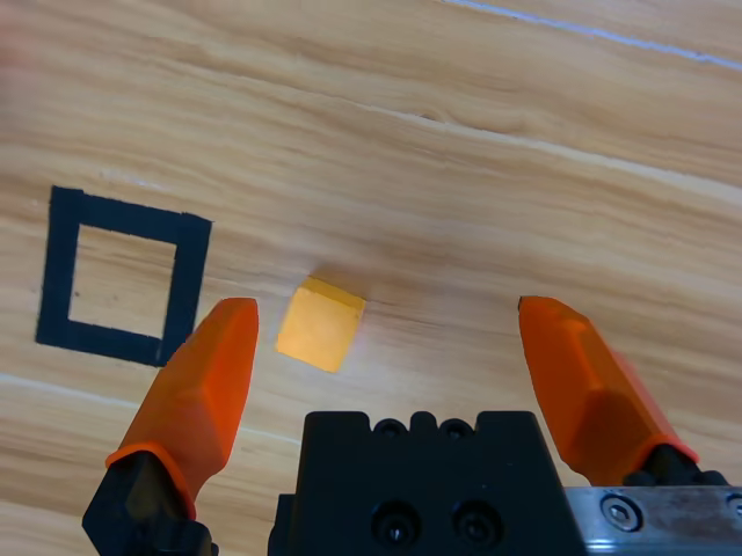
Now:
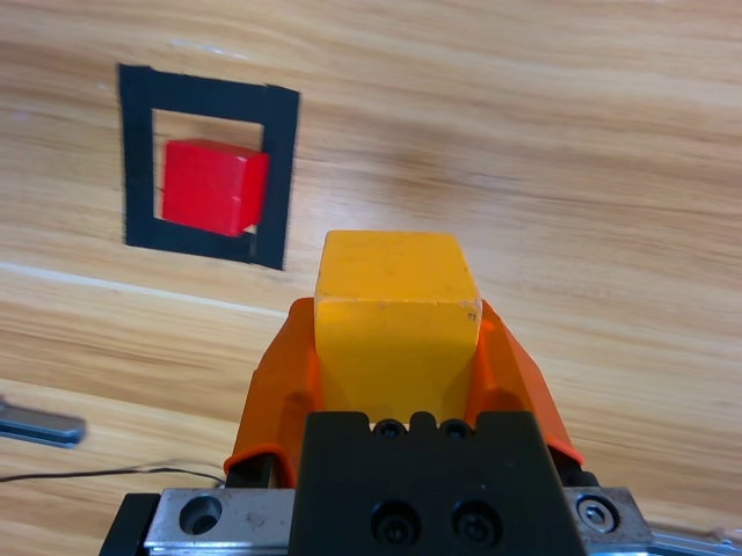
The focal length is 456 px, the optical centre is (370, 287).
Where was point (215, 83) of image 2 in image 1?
[137, 208]
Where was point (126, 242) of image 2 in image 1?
[37, 340]
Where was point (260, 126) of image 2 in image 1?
[175, 246]
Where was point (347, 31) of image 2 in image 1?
[253, 176]
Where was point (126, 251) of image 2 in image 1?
[36, 349]
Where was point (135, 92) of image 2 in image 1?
[63, 209]
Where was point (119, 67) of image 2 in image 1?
[53, 188]
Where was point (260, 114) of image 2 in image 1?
[174, 236]
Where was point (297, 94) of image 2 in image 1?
[210, 222]
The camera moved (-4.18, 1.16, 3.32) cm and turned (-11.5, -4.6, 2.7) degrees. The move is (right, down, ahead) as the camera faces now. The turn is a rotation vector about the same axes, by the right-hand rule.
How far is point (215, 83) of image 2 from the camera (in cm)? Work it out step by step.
In image 1: (137, 208)
Lens distortion: small
With the camera's turn undone = (137, 208) rotated by (11.5, 4.6, -2.7) degrees = (165, 125)
Disparity in x = 165 - 215 = -50 px
Pixels from centre = 165 - 370 = -205 px
Depth = (focal length · move right - pixels from centre · move ahead) / disparity = (456 · (-4.18) - (-205) · 3.32) / (-50) = (-1906.08 - (-680.6)) / (-50) = -1225.48 / (-50) = 24.5 cm
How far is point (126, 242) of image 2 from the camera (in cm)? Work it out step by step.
In image 1: (37, 340)
Lens distortion: small
With the camera's turn undone = (37, 340) rotated by (11.5, 4.6, -2.7) degrees = (92, 262)
Disparity in x = 92 - 126 = -34 px
Pixels from centre = 92 - 370 = -278 px
Depth = (focal length · move right - pixels from centre · move ahead) / disparity = (456 · (-4.18) - (-278) · 3.32) / (-34) = (-1906.08 - (-922.96)) / (-34) = -983.12 / (-34) = 28.9 cm
